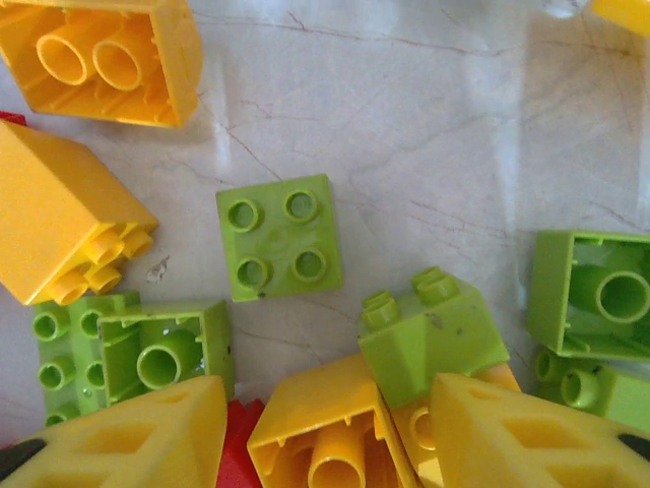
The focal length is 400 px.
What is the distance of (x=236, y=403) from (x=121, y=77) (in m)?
0.101

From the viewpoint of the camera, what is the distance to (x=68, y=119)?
13.3cm

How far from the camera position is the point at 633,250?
0.107 meters

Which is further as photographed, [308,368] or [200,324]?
[308,368]

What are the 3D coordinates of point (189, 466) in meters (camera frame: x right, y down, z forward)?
(-0.023, 0.039, 0.069)

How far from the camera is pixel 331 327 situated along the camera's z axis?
0.424 ft

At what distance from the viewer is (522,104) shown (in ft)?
0.393

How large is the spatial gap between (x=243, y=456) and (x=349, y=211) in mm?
76

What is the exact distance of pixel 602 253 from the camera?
0.354 ft

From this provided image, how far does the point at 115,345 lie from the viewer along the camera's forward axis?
0.379 ft

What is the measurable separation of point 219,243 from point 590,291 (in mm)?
107

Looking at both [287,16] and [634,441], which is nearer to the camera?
[634,441]

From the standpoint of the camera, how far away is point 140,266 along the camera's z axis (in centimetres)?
13.4

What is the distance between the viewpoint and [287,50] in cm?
12.5

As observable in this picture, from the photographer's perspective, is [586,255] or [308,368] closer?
[586,255]

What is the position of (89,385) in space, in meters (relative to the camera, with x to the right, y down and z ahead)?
(-0.071, 0.043, 0.122)

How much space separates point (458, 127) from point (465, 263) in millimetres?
42
